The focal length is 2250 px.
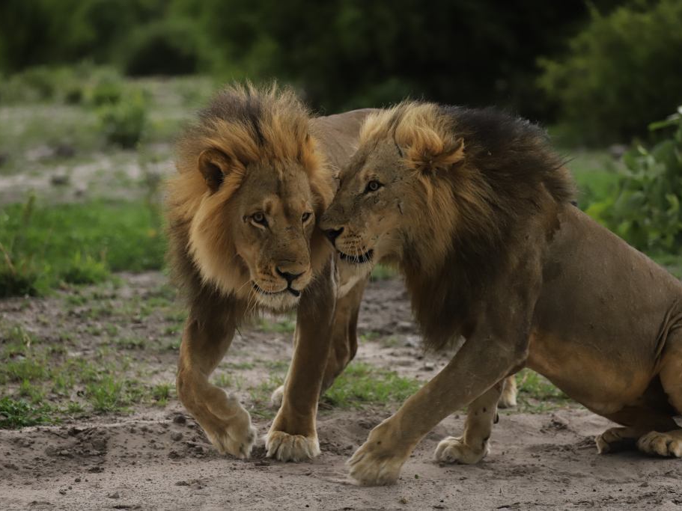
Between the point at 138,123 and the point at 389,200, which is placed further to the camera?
the point at 138,123

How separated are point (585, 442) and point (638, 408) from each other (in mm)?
379

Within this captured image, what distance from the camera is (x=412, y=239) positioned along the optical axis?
24.6 ft

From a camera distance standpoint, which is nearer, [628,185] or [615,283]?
[615,283]

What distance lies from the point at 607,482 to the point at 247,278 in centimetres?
141

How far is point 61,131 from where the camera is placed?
2581 cm

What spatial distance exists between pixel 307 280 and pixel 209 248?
0.43 meters

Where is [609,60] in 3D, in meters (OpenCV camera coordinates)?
(2.75, -2.00, 23.09)

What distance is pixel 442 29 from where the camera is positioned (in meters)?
26.5

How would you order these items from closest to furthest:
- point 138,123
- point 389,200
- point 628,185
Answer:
1. point 389,200
2. point 628,185
3. point 138,123

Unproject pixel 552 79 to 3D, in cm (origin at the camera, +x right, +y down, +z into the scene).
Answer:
(234, -195, 2495)

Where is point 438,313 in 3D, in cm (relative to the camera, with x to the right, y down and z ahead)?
(34, 20, 778)

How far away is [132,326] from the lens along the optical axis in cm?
1163

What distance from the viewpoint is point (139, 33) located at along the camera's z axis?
55.0 m

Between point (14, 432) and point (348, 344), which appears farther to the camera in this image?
point (348, 344)

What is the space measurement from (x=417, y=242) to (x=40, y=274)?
5.48 meters

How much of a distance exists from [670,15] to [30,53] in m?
25.9

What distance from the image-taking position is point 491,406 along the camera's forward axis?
8.27 meters

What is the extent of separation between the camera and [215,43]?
28.3 m

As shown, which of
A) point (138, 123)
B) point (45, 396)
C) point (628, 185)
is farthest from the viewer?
point (138, 123)

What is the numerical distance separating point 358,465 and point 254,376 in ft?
10.5

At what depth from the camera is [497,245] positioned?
764 centimetres

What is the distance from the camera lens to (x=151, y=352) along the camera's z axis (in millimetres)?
10895
